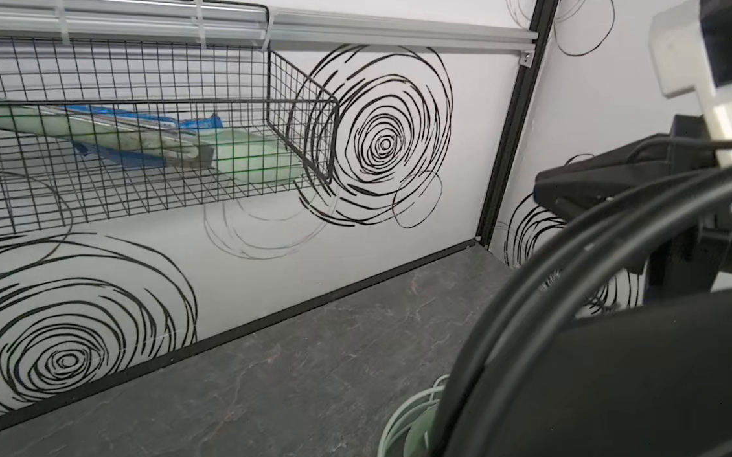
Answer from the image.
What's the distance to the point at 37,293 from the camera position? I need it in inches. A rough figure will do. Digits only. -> 23
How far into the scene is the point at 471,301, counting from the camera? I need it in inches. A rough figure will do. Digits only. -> 31
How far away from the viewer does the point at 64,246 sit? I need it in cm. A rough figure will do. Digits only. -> 57
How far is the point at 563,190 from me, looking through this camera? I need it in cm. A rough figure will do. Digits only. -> 25
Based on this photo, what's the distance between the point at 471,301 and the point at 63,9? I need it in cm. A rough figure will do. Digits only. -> 66
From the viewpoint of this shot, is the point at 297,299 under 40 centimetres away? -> no
